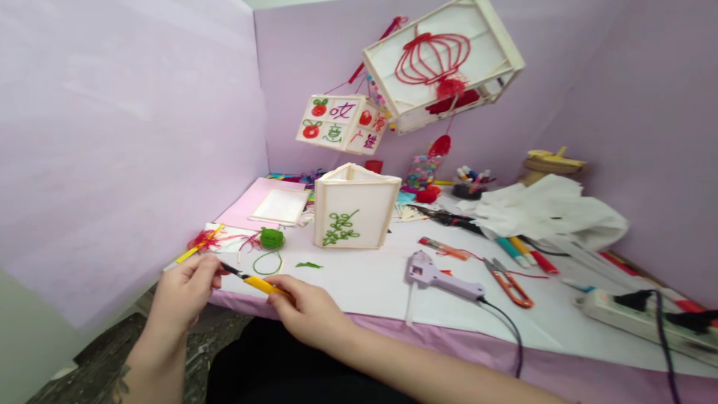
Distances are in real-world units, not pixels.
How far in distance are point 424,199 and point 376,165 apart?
199 mm

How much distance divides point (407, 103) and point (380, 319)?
0.50m

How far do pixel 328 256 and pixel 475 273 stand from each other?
24.8 cm

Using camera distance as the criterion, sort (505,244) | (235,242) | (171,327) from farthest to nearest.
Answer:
1. (505,244)
2. (235,242)
3. (171,327)

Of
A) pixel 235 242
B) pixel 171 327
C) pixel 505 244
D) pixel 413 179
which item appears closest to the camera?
pixel 171 327

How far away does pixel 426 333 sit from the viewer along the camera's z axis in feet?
1.16

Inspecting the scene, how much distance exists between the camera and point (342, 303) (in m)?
0.36

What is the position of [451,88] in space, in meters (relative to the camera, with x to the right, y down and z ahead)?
(0.151, -0.261, 0.475)

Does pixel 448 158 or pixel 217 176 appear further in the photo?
pixel 448 158

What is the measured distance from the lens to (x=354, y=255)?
478 mm

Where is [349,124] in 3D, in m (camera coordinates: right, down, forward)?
(-0.024, -0.229, 0.545)

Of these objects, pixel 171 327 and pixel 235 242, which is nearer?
pixel 171 327

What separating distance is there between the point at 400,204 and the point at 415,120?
11.27 inches

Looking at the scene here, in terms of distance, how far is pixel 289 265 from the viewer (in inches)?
16.57

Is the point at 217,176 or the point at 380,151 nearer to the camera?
the point at 217,176

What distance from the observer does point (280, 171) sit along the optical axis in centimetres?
86.5

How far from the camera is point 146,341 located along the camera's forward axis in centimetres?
18.5

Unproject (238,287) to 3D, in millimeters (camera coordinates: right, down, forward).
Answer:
(-199, 195, 362)

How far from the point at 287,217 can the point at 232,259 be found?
0.19 metres

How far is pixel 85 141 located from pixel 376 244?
49.5 cm

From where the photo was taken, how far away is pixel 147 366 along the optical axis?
0.18m

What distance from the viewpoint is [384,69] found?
49.7cm

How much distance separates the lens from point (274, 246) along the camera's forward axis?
1.453ft
